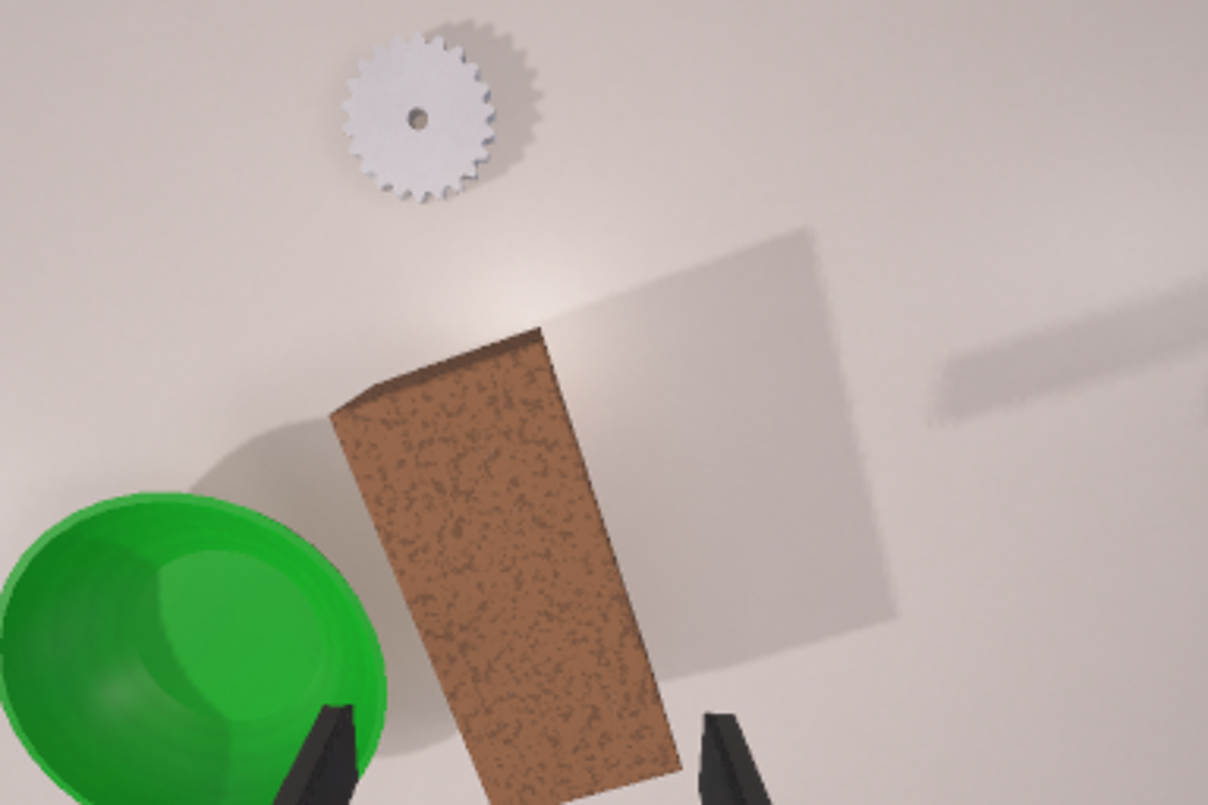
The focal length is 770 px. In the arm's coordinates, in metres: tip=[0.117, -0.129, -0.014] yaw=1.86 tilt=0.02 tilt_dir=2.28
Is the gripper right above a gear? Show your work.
Gear: at (410, 95)
Spot straight below the gripper: (528, 621)
Error right in the image: about -0.034 m
Error up in the image: about 0.139 m
Image right, in the arm's axes = (cos(yaw), sin(yaw)) = (cos(1.86), sin(1.86)) = (-0.285, 0.958)
Image up, in the arm's axes = (-sin(yaw), cos(yaw)) = (-0.958, -0.285)
Move = error right * image right + error up * image up = -0.034 * (-0.285, 0.958) + 0.139 * (-0.958, -0.285) = (-0.123, -0.072) m
Target = tip + move = (0.117, -0.129) + (-0.123, -0.072) = (-0.006, -0.201) m
Length of the move = sqrt((-0.123)^2 + (-0.072)^2) = 0.143 m
Lined up (within 0.02 m)? 0.143 >= 0.02, so no
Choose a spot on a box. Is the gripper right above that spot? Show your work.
Box: at (511, 573)
Spot straight below the gripper: (528, 621)
Error right in the image: about -0.004 m
Error up in the image: about 0.014 m
Image right, in the arm's axes = (cos(yaw), sin(yaw)) = (cos(1.86), sin(1.86)) = (-0.285, 0.958)
Image up, in the arm's axes = (-sin(yaw), cos(yaw)) = (-0.958, -0.285)
Move = error right * image right + error up * image up = -0.004 * (-0.285, 0.958) + 0.014 * (-0.958, -0.285) = (-0.012, -0.008) m
Target = tip + move = (0.117, -0.129) + (-0.012, -0.008) = (0.105, -0.137) m
Length of the move = sqrt((-0.012)^2 + (-0.008)^2) = 0.014 m
Lined up (within 0.02 m)? 0.014 < 0.02, so yes
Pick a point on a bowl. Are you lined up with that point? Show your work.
Bowl: at (180, 661)
Spot straight below the gripper: (528, 621)
Error right in the image: about -0.125 m
Error up in the image: about -0.042 m
Image right, in the arm's axes = (cos(yaw), sin(yaw)) = (cos(1.86), sin(1.86)) = (-0.285, 0.958)
Image up, in the arm's axes = (-sin(yaw), cos(yaw)) = (-0.958, -0.285)
Move = error right * image right + error up * image up = -0.125 * (-0.285, 0.958) + (-0.042) * (-0.958, -0.285) = (0.076, -0.108) m
Target = tip + move = (0.117, -0.129) + (0.076, -0.108) = (0.193, -0.237) m
Length of the move = sqrt(0.076^2 + (-0.108)^2) = 0.132 m
Lined up (within 0.02 m)? 0.132 >= 0.02, so no
